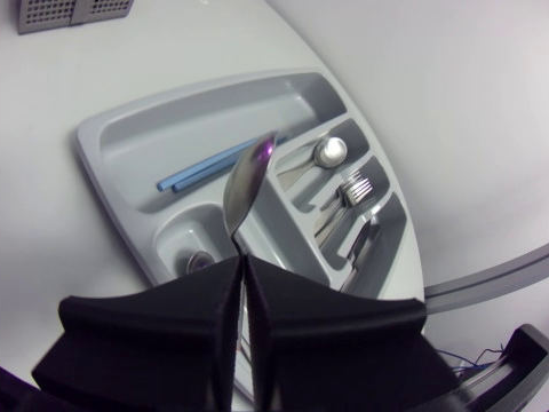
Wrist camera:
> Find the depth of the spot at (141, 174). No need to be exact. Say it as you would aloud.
Eighteen centimetres.
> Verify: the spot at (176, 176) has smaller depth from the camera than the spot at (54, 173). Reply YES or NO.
NO.
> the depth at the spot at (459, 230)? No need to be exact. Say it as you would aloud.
Sixty-three centimetres.
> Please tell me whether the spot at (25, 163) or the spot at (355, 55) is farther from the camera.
The spot at (355, 55).
